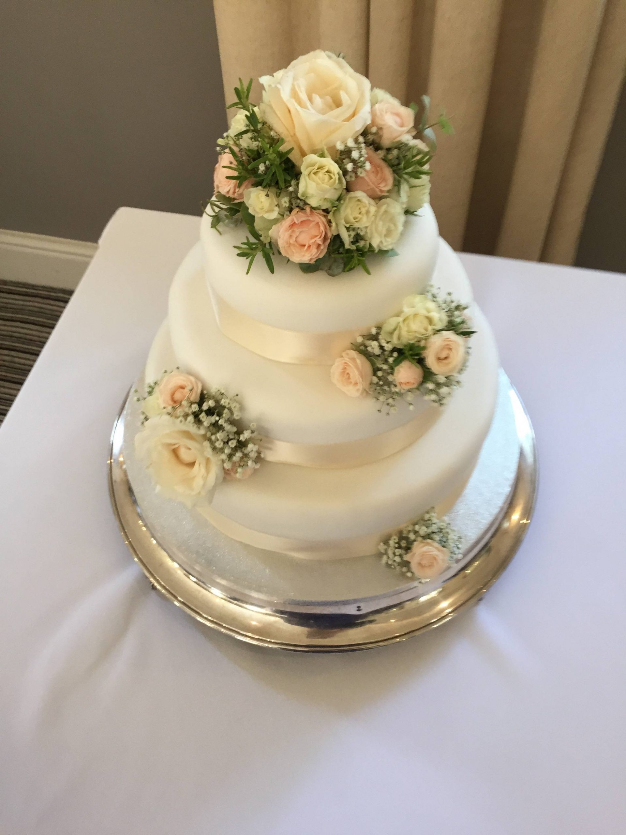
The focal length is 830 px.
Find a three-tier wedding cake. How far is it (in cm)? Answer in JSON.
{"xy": [323, 335], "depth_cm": 61.3}
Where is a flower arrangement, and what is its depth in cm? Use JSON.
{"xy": [321, 166], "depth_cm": 55.8}
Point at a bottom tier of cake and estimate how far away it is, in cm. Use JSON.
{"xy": [356, 489], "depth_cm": 64.9}
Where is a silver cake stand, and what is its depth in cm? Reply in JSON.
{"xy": [325, 586], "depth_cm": 69.3}
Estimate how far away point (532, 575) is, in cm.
74.8
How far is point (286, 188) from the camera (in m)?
0.579
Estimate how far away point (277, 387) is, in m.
0.628
